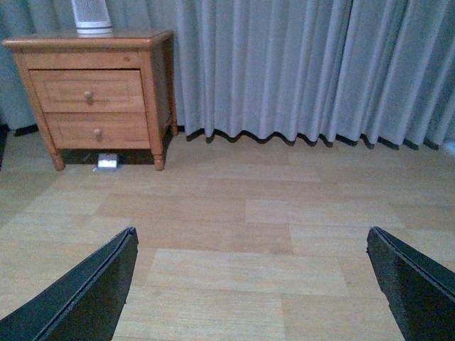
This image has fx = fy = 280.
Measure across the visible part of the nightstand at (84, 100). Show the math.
Physical size ≈ 54.2 cm
Endpoints: (31, 102), (173, 99)
Size in the image = √((173 - 31)² + (102 - 99)²) = 142 px
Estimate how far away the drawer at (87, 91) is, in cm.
96.4
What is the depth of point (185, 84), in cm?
122.8
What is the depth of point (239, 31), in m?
1.11
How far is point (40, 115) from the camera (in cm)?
99.9
